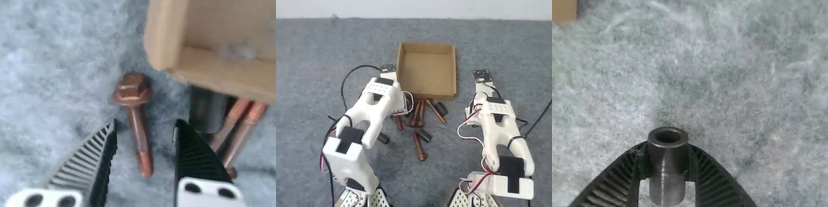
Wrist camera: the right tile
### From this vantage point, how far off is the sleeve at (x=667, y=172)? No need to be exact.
0.11 meters

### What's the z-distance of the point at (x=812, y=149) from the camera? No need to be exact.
0.14 meters

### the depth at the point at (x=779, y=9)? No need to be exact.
0.12 meters

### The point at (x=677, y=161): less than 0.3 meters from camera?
yes

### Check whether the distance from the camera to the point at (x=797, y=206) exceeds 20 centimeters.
no

